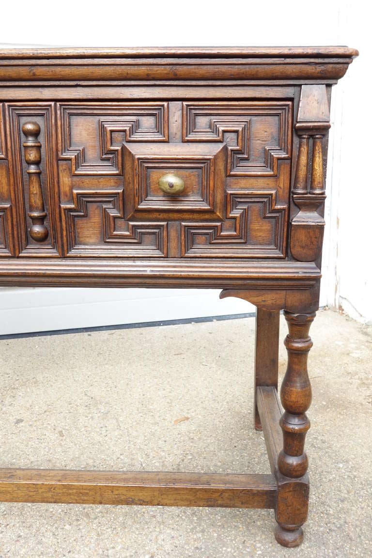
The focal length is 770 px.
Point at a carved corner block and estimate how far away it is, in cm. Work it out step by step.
Pixel: (316, 188)
Endpoints: (304, 260), (314, 85)
Size in the image = √((314 - 304)² + (260 - 85)²) = 175 px
Actual size ≈ 28.7 cm
Distance from the camera = focal length × actual size / size in the image = 770 × 28.7 / 175 = 126.3 cm
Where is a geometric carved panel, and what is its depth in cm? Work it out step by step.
Pixel: (106, 132)
Endpoints: (58, 147), (166, 116)
Size in the image = √((166 - 58)² + (147 - 116)²) = 112 px
Actual size ≈ 18.4 cm
Distance from the camera = focal length × actual size / size in the image = 770 × 18.4 / 112 = 126.5 cm
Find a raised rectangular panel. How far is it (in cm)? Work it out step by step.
Pixel: (181, 165)
Endpoints: (124, 180), (224, 180)
Size in the image = 224 - 124 = 100 px
Actual size ≈ 16.5 cm
Distance from the camera = focal length × actual size / size in the image = 770 × 16.5 / 100 = 127.0 cm
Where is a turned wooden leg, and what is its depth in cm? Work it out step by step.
Pixel: (293, 433)
Endpoints: (290, 546), (298, 315)
Size in the image = √((298 - 290)² + (546 - 315)²) = 231 px
Actual size ≈ 41.5 cm
Distance from the camera = focal length × actual size / size in the image = 770 × 41.5 / 231 = 138.3 cm
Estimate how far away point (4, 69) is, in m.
1.227
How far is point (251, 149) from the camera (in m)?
1.250
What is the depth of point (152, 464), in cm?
165.2
